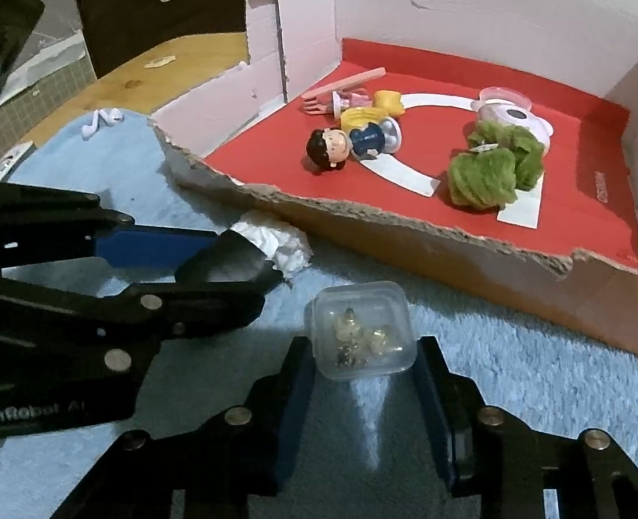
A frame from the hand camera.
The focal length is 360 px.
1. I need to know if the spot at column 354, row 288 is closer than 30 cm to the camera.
yes
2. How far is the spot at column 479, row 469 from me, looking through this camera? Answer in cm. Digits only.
6.3
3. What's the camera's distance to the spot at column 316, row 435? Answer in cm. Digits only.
11.1
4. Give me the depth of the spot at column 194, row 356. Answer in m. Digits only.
0.136
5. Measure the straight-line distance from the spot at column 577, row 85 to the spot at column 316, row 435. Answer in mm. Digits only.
290
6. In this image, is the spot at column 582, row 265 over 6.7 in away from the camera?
no
